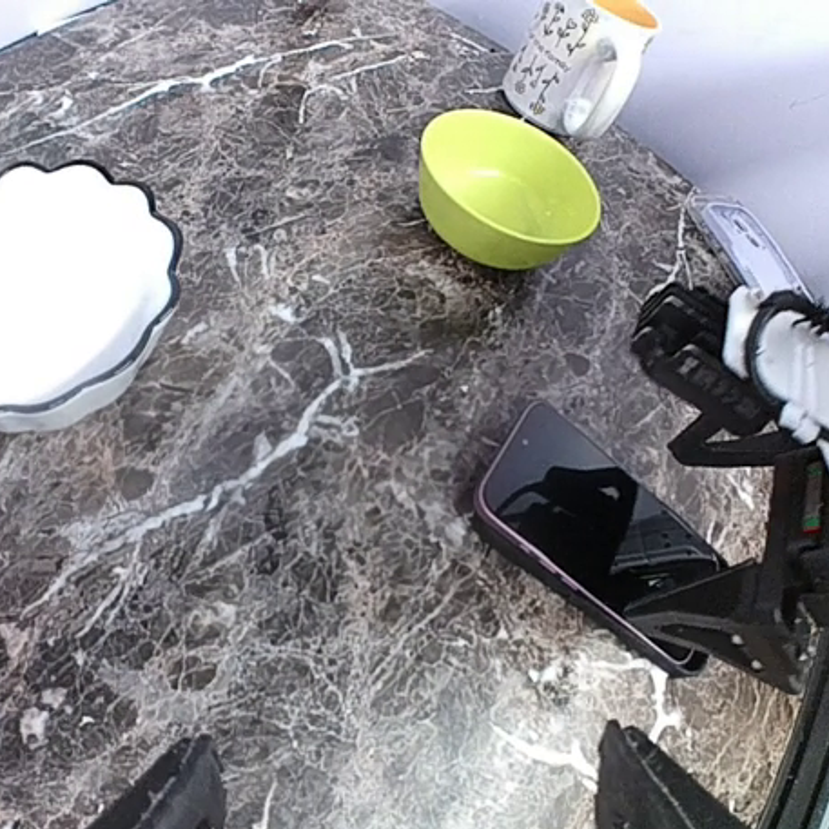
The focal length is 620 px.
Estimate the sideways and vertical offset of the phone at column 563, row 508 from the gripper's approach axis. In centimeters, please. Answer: 7.6 cm to the right, 6.1 cm down.
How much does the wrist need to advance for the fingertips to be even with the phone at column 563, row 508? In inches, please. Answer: Roughly 7.4 in.
